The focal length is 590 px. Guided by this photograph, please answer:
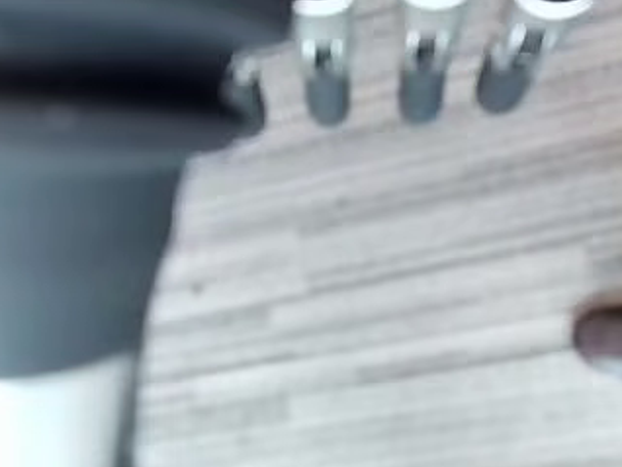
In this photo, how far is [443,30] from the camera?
0.113 m

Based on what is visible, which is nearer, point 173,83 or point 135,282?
point 173,83

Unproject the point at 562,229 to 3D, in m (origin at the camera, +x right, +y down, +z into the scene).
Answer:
(0.235, -0.004, 0.543)

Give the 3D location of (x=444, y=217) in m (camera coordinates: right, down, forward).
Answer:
(0.132, -0.016, 0.573)

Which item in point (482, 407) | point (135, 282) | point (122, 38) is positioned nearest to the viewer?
point (122, 38)

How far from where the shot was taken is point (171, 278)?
0.637 m

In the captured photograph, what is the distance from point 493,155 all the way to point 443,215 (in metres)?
0.077

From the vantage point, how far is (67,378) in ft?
0.409

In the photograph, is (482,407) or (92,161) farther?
(482,407)

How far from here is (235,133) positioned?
2.57 inches

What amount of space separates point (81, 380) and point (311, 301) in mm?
469

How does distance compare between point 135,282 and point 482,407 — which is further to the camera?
point 482,407

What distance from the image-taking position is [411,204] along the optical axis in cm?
58.5

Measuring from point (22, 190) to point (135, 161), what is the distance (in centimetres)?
1.7

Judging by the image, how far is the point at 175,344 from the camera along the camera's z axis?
2.031 ft

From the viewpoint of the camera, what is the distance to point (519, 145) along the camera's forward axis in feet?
1.865

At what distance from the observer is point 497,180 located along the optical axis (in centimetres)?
56.7

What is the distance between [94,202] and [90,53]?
0.024 m

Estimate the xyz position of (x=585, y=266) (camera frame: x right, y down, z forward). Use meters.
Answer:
(0.252, 0.030, 0.532)

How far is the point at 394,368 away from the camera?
559 millimetres

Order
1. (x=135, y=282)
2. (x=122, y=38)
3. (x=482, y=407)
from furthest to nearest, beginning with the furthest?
1. (x=482, y=407)
2. (x=135, y=282)
3. (x=122, y=38)

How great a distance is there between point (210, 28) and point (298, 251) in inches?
21.74

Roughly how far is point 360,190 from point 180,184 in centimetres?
52.3
